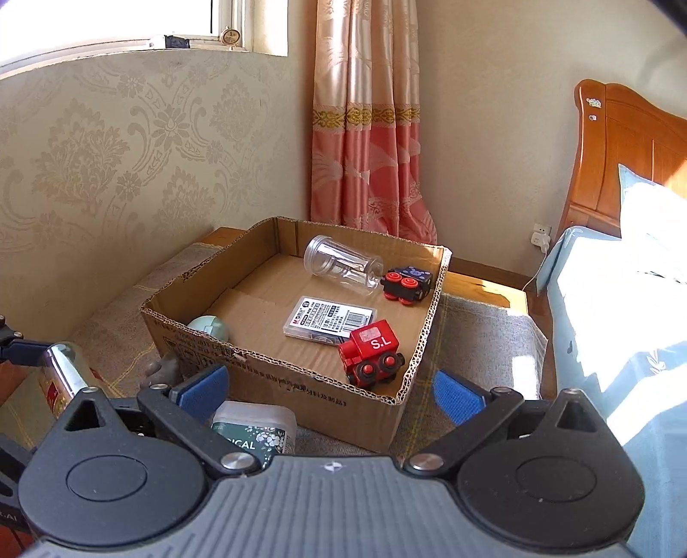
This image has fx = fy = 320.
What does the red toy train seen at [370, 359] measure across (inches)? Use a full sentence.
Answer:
Side to side, the width of the red toy train seen at [370, 359] is about 2.0in.
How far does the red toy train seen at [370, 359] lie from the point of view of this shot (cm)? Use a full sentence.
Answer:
In camera coordinates, the red toy train seen at [370, 359] has a depth of 27.0cm.
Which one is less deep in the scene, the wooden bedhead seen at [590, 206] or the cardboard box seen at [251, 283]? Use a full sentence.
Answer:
For the wooden bedhead seen at [590, 206] versus the cardboard box seen at [251, 283], closer to the camera is the cardboard box.
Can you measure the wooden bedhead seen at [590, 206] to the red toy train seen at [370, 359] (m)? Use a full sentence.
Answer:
The wooden bedhead seen at [590, 206] and the red toy train seen at [370, 359] are 1.217m apart.
